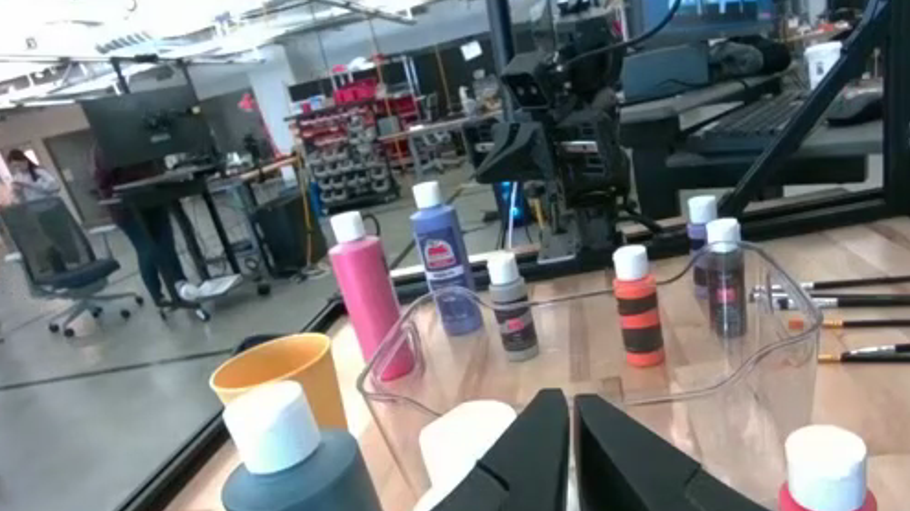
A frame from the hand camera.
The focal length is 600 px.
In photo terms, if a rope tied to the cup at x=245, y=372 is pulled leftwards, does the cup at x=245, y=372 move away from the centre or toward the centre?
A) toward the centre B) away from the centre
B

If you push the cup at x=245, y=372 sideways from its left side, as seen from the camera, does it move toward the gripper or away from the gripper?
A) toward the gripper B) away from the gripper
A

